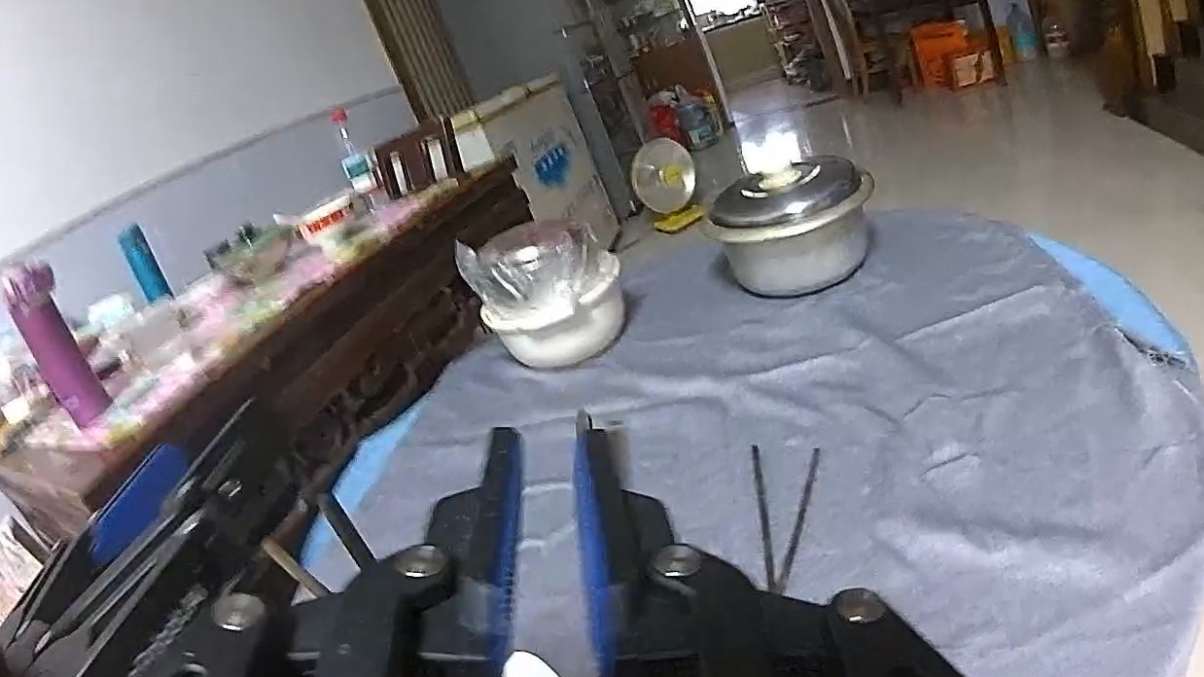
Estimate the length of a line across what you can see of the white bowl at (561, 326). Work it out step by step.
Real size ≈ 15.1 cm
Edges: (505, 346), (621, 295)
Size in the image = √((621 − 505)² + (346 − 295)²) = 127 px
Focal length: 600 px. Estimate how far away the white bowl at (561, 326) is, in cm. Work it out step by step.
Depth = focal length × real size ÷ size in the image = 600 × 15.1 ÷ 127 = 71.3 cm
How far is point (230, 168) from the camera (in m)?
1.742
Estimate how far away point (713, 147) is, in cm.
405.3
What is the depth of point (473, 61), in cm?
317.5
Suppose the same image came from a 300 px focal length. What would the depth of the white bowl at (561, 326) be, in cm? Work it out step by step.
Depth = focal length × real size ÷ size in the image = 300 × 15.1 ÷ 127 = 35.7 cm
